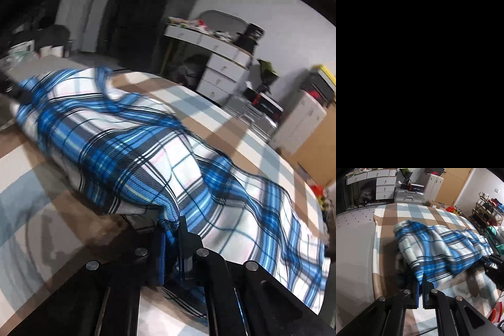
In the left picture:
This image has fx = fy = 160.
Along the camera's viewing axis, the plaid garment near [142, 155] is 102 millimetres out.
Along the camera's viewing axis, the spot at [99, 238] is 124 millimetres out.
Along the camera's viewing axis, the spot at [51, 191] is 134 millimetres out.
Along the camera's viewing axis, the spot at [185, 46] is 1323 millimetres out.
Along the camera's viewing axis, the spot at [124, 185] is 92 millimetres out.
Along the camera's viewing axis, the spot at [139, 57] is 1494 millimetres out.
